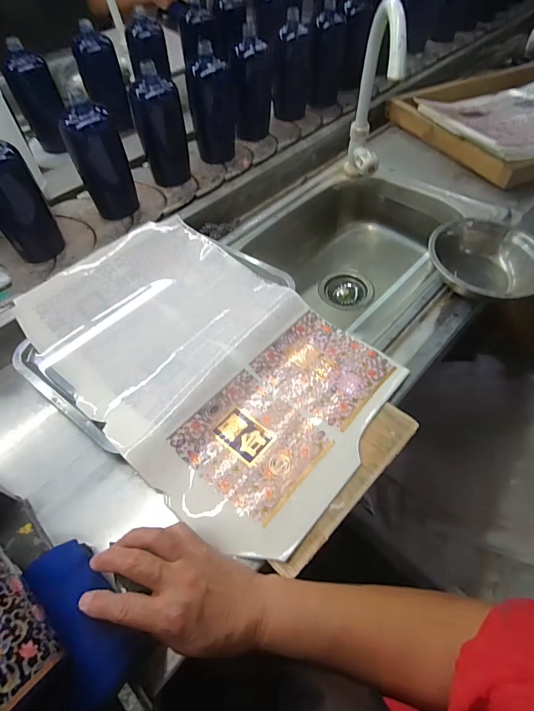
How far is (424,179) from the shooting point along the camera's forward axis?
0.79 meters

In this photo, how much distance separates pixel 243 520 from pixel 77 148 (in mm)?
596

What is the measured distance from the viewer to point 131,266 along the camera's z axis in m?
0.61

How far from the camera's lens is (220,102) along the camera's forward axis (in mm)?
741

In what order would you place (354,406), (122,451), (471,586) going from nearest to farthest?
1. (122,451)
2. (354,406)
3. (471,586)

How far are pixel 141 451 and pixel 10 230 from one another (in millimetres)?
419

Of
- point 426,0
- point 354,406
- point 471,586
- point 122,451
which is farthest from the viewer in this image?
point 426,0

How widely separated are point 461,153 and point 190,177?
56.0cm

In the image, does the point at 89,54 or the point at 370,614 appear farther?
the point at 89,54

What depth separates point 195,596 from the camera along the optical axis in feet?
0.99

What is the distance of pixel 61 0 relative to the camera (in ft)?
4.50

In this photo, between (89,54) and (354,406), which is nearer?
(354,406)

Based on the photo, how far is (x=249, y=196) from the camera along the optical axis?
0.76 meters

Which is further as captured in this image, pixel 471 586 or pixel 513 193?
pixel 471 586

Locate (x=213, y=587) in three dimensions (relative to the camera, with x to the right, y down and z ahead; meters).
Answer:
(-0.044, 0.190, 0.314)

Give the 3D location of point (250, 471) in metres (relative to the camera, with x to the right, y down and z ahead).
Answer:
(-0.018, 0.127, 0.420)

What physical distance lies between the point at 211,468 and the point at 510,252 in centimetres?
52.4

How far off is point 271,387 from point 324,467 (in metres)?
0.12

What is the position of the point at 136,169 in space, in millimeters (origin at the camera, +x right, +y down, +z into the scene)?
(-262, -373, 769)

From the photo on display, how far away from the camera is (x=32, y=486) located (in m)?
0.43

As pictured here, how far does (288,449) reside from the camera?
43.4 cm

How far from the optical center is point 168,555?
1.054ft

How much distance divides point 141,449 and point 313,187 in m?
0.63
